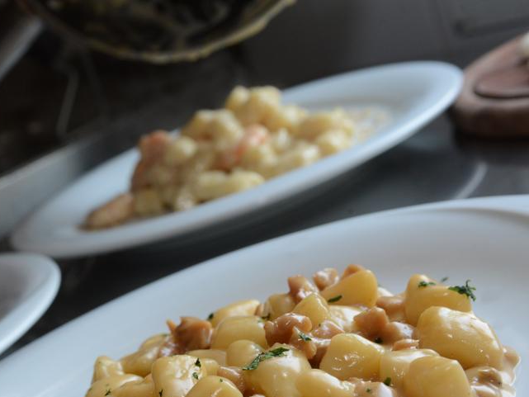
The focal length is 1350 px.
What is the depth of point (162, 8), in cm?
68.5
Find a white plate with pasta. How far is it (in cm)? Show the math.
Pixel: (255, 170)
Opposite edges: (15, 244), (458, 75)
Apparent span = sqrt((458 - 15)^2 + (244 - 75)^2) = 474 px
Real span ≈ 27.8 cm
Depth = focal length * real span / apparent span = 1350 * 27.8 / 474 = 79.2 cm
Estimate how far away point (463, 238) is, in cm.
57.6
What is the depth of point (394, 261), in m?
0.591
